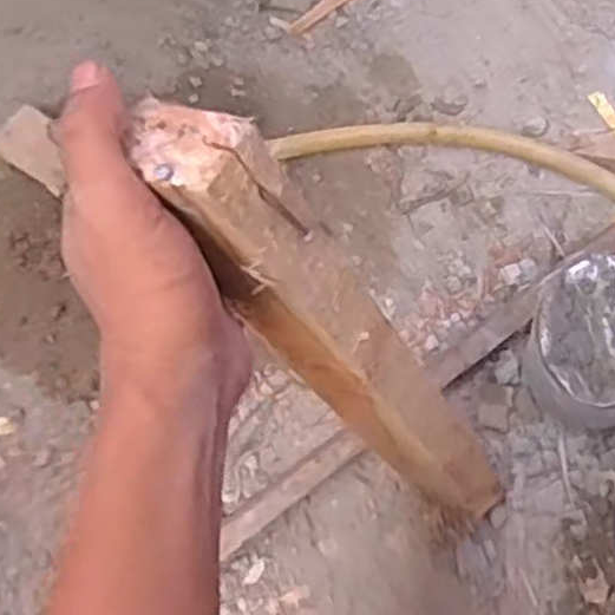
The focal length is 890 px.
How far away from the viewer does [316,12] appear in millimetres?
905

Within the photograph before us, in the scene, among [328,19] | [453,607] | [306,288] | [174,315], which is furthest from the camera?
[328,19]

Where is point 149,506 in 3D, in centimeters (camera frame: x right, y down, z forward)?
(-5.1, 6.5, 31.2)

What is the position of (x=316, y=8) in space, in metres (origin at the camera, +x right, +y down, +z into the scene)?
(0.009, -0.310, 0.906)

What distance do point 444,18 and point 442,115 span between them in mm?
122

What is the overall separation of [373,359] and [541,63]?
20.47 inches

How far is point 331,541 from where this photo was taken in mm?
710

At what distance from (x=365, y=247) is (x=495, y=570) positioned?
29.1cm

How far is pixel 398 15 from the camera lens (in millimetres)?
892

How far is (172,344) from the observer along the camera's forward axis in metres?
0.33

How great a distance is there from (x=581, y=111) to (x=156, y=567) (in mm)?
656

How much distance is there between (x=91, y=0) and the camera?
0.94 m

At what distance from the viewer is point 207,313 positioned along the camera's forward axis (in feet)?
1.11

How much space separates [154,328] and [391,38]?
0.64 metres

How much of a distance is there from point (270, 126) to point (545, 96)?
270mm

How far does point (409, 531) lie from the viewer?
27.46 inches

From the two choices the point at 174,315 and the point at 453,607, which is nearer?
the point at 174,315

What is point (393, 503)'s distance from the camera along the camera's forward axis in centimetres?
70.9

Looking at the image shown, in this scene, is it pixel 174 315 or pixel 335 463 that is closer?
pixel 174 315

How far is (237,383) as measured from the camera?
361 mm

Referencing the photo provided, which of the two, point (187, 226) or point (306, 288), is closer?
point (187, 226)

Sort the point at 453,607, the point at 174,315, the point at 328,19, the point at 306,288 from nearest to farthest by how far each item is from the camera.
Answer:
the point at 174,315 → the point at 306,288 → the point at 453,607 → the point at 328,19

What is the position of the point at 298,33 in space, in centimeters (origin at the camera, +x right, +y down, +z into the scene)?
(-1.0, -28.1, 90.1)
